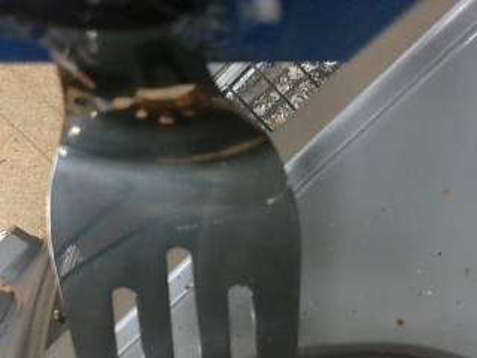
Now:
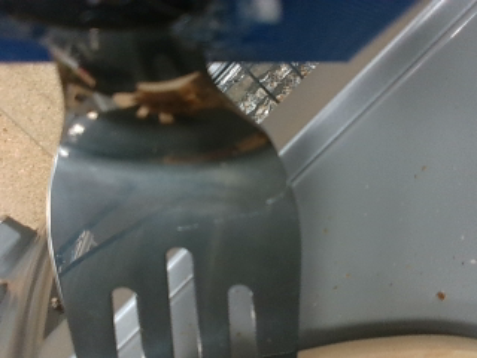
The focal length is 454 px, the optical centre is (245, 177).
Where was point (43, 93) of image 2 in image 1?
[53, 106]
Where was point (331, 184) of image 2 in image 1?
[300, 222]
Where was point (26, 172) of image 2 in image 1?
[34, 179]
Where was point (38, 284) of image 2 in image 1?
[41, 295]
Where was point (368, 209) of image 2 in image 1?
[334, 244]
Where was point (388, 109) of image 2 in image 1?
[350, 158]
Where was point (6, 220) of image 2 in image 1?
[15, 230]
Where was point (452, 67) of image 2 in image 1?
[408, 122]
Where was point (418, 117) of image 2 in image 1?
[377, 164]
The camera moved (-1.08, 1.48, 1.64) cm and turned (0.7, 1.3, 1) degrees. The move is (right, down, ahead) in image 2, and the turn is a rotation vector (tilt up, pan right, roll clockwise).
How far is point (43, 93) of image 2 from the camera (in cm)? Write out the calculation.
In image 1: (53, 106)
Lens distortion: small
Without the rotation = (53, 106) rotated by (-0.7, -1.3, -1) degrees = (40, 114)
Shift in y = 114 - 93 = 21 px
Pixels from centre = 114 - 177 = -63 px
Depth = (focal length * move down - pixels from centre * move ahead) / shift = (454 * 1.48 - (-63) * 1.64) / 21 = (671.92 - (-103.32)) / 21 = 775.24 / 21 = 36.9 cm
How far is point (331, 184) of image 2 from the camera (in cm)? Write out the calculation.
In image 1: (300, 222)
Lens distortion: small
Without the rotation = (300, 222) rotated by (-0.7, -1.3, -1) degrees = (290, 227)
Shift in y = 227 - 184 = 43 px
Pixels from centre = 227 - 177 = 50 px
Depth = (focal length * move down - pixels from centre * move ahead) / shift = (454 * 1.48 - 50 * 1.64) / 43 = (671.92 - 82) / 43 = 589.92 / 43 = 13.7 cm
